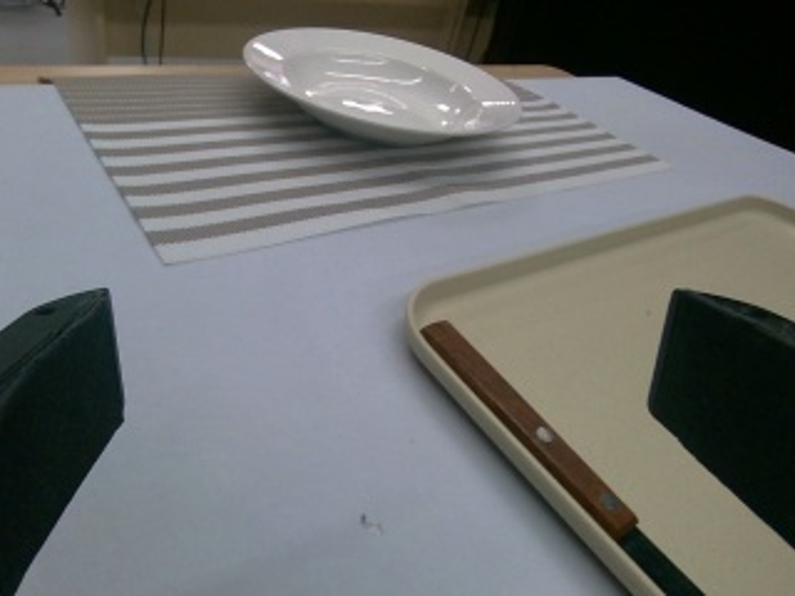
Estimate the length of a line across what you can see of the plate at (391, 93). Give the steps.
True span ≈ 19.9 cm
Edges: (245, 57), (516, 120)
Span in the image = √((516 - 245)² + (120 - 57)²) = 278 px
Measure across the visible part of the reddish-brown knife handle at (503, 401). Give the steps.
True span ≈ 9.5 cm
Edges: (430, 325), (626, 529)
Span in the image = √((626 - 430)² + (529 - 325)²) = 283 px
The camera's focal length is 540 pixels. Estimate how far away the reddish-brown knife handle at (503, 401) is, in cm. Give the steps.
Distance = focal length × true span / span in the image = 540 × 9.5 / 283 = 18.1 cm
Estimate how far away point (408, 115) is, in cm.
42.4
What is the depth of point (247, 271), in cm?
25.2
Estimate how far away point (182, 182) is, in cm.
30.1
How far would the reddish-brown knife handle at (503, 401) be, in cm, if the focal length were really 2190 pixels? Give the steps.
Distance = focal length × true span / span in the image = 2190 × 9.5 / 283 = 73.5 cm
